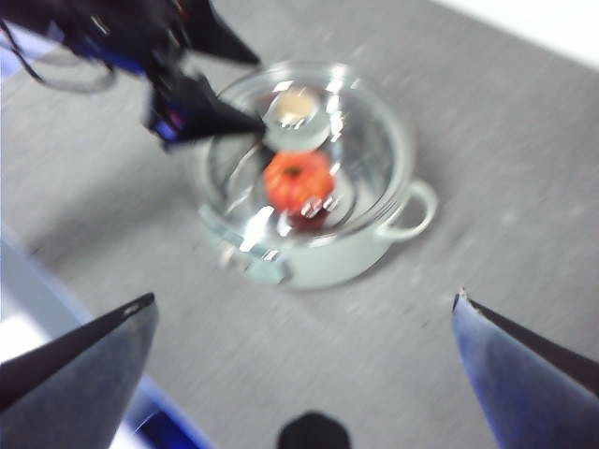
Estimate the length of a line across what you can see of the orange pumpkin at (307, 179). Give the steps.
True size: about 7.6 cm
Opposite edges: (266, 188), (331, 174)
Size in the image = sqrt((331 - 266)^2 + (188 - 174)^2) = 66 px
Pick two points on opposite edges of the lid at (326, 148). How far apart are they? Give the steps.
True size: about 23.0 cm
Opposite edges: (199, 164), (410, 139)
Size in the image = sqrt((410 - 199)^2 + (164 - 139)^2) = 212 px
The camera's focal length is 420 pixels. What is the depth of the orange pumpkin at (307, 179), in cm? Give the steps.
Distance from the camera = focal length * true size / size in the image = 420 * 7.6 / 66 = 48.4 cm
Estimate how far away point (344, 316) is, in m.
0.495
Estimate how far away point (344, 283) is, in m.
0.514
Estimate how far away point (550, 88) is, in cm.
64.9
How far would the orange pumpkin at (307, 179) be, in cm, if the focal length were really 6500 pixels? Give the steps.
Distance from the camera = focal length * true size / size in the image = 6500 * 7.6 / 66 = 748.5 cm
